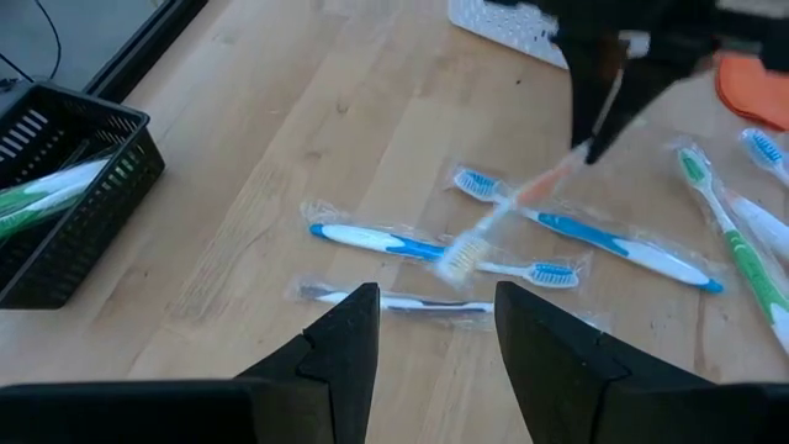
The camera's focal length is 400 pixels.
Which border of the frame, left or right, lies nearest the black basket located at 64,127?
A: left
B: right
A: left

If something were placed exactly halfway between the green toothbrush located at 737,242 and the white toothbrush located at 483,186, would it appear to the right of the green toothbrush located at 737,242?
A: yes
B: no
B: no

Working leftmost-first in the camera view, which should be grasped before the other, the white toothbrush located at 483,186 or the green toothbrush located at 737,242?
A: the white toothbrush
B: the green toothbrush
A: the white toothbrush

